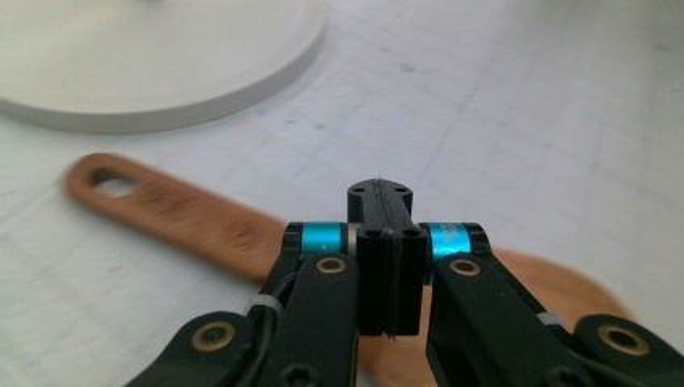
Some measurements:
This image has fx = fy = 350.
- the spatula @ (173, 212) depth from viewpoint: 13.1 cm
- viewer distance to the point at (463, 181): 16.1 cm
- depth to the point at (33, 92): 15.1 cm
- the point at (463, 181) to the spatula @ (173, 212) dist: 12.4 cm
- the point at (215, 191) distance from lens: 14.6 cm
